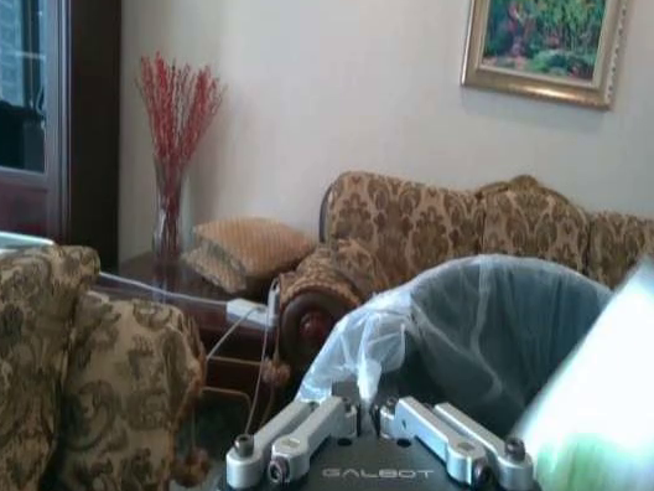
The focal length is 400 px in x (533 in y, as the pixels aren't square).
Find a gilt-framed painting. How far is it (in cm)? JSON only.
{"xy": [546, 19], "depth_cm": 212.0}
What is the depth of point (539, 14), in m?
2.12
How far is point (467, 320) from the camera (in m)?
0.25
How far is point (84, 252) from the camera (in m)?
0.85
